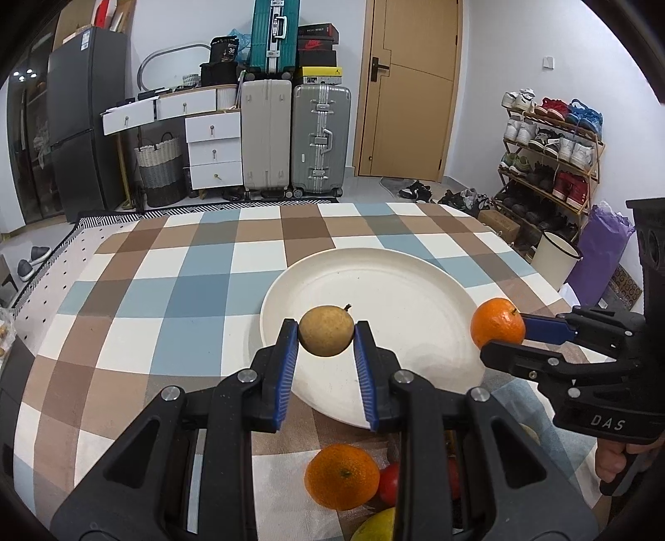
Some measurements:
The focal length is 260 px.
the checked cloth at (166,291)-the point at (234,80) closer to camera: The checked cloth at (166,291)
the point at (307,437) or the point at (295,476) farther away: The point at (307,437)
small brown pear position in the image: (326,331)
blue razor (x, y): Can't see any blue razor
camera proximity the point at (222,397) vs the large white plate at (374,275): The point at (222,397)
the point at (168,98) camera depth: 51 inches
